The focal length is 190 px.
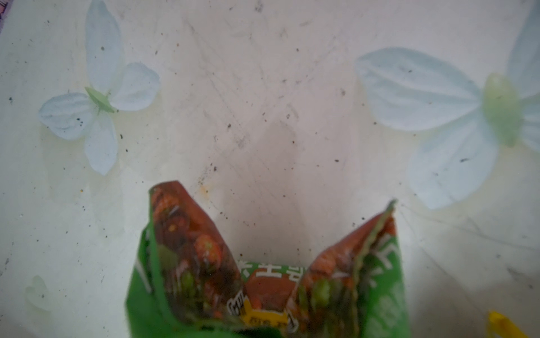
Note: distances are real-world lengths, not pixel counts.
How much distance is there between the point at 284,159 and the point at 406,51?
79 mm

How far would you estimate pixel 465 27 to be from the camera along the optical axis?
0.088 meters

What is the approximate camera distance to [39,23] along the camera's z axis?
14.9 cm

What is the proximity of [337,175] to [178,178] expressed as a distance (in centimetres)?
10.4

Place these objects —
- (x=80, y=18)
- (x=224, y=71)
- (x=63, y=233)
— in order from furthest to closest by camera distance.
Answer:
(x=63, y=233) > (x=80, y=18) > (x=224, y=71)

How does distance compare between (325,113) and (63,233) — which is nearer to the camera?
(325,113)

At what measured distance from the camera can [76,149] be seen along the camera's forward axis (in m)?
0.153

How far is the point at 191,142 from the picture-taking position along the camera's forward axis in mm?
127

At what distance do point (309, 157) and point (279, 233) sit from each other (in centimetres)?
4.7

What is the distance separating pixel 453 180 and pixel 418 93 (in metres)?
0.044

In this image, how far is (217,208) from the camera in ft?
0.418

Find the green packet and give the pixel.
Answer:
(263,292)

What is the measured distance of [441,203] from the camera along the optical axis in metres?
0.097

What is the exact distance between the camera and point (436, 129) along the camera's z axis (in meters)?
0.094

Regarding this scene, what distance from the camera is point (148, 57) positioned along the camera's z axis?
0.424 ft

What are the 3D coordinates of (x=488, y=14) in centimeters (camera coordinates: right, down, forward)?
(10.1, -7.0, 8.6)

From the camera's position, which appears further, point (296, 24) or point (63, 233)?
point (63, 233)

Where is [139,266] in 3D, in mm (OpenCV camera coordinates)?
(-38, 25, 58)
